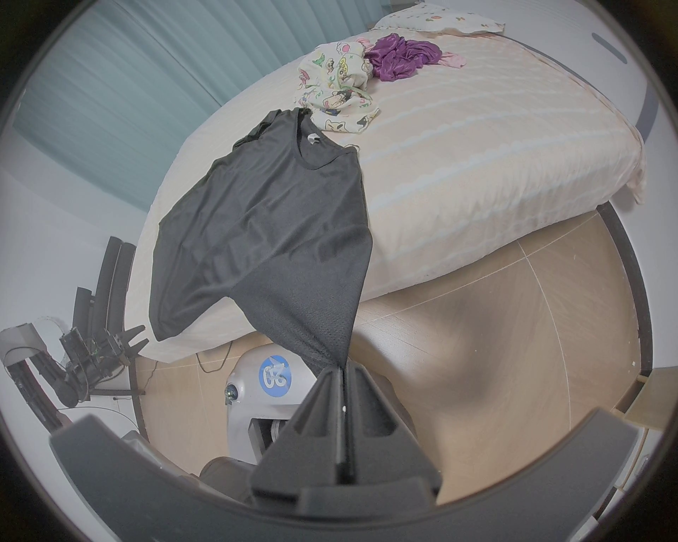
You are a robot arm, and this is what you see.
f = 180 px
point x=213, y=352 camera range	80.4 cm
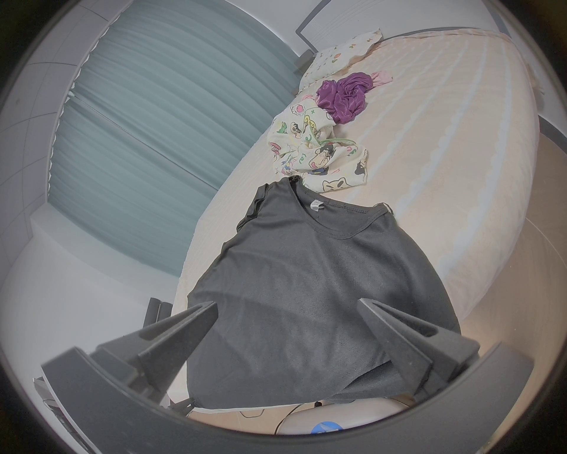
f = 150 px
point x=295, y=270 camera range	22.0 cm
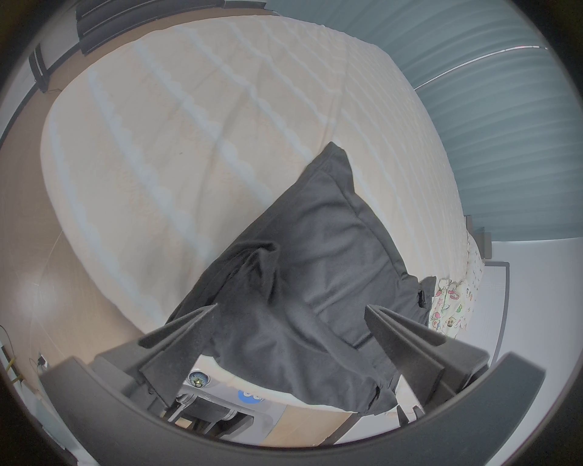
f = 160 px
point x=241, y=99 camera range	14.8 cm
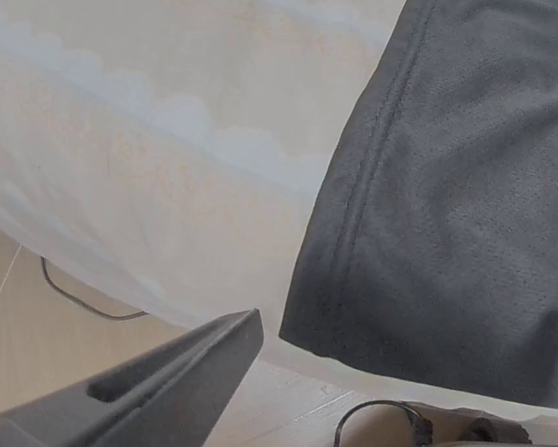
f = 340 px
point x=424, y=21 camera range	12.6 cm
